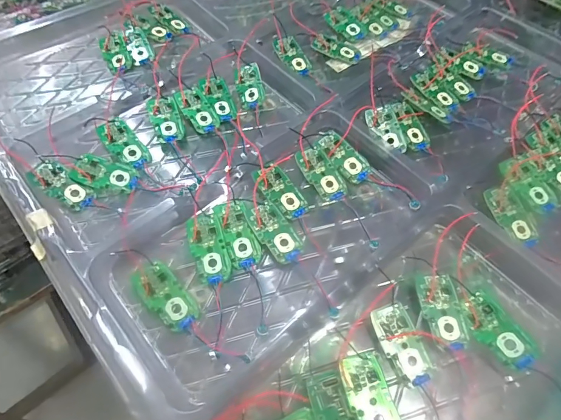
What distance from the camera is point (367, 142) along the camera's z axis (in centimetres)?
25.7

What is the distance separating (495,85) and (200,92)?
0.217m

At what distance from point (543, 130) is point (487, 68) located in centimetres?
7.0

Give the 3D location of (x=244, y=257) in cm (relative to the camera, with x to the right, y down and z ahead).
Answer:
(-1.9, 2.6, 21.1)

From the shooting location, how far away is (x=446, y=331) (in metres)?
0.189

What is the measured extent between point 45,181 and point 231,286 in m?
0.126

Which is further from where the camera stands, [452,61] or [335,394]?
[452,61]

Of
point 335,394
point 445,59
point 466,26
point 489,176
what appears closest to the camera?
point 335,394

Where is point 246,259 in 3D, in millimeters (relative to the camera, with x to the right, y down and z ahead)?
(-18, 27, 210)

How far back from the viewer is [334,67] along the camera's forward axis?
29.8 cm

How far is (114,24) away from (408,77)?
0.749 ft

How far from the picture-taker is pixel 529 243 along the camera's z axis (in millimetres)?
219

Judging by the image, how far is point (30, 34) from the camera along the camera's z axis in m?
0.284

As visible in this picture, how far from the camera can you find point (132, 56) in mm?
289

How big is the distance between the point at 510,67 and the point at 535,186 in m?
0.113

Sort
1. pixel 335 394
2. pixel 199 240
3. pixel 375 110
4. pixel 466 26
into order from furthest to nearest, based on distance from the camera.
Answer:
pixel 466 26, pixel 375 110, pixel 199 240, pixel 335 394

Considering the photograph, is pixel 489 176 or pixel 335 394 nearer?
pixel 335 394

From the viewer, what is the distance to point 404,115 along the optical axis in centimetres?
26.2

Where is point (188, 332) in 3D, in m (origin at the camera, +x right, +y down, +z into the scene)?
(-0.046, 0.061, 0.193)

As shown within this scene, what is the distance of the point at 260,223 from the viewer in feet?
0.706

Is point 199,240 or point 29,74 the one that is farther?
point 29,74

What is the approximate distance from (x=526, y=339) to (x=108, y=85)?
0.946 feet

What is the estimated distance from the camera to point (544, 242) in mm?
220
